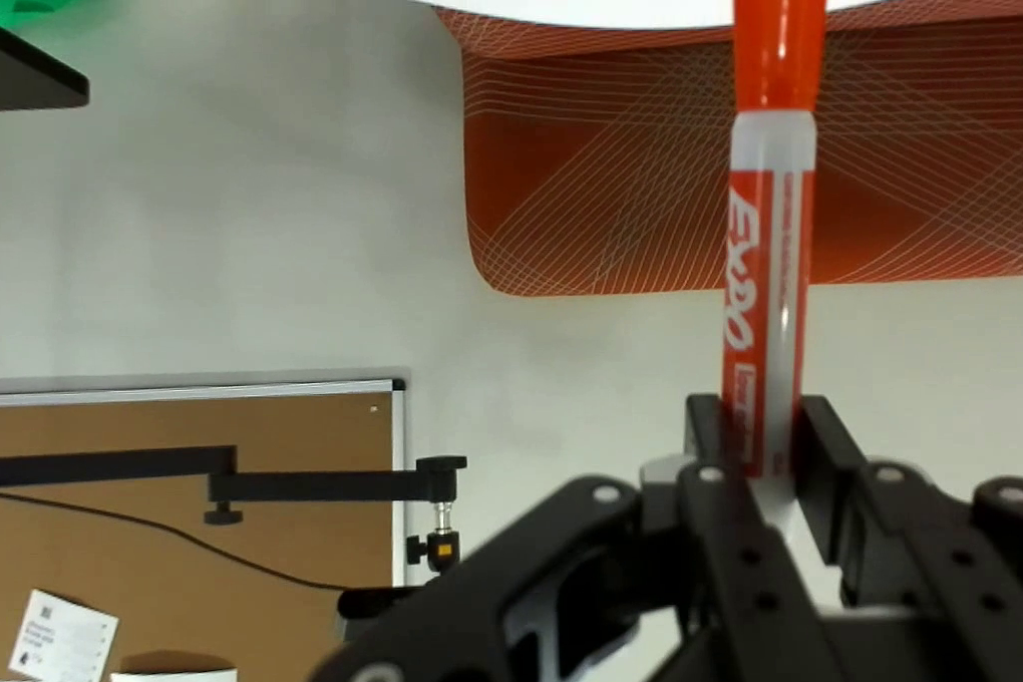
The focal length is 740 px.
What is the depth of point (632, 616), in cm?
12.3
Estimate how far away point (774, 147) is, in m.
0.14
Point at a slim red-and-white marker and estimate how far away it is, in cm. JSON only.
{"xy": [778, 35], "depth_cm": 13.8}
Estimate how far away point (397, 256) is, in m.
1.25
